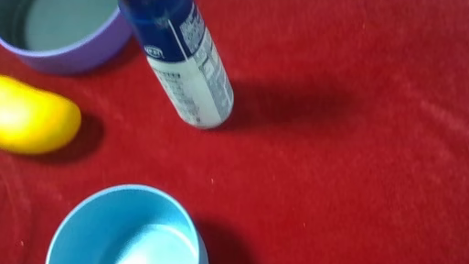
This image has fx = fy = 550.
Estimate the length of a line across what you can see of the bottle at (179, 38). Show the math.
Actual span: about 4.6 cm
Edge pixels: (146, 58), (204, 24)
Span in the image = sqrt((204 - 146)^2 + (58 - 24)^2) = 67 px
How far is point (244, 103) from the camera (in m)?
0.48
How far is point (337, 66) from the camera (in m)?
0.47
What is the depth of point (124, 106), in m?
0.50
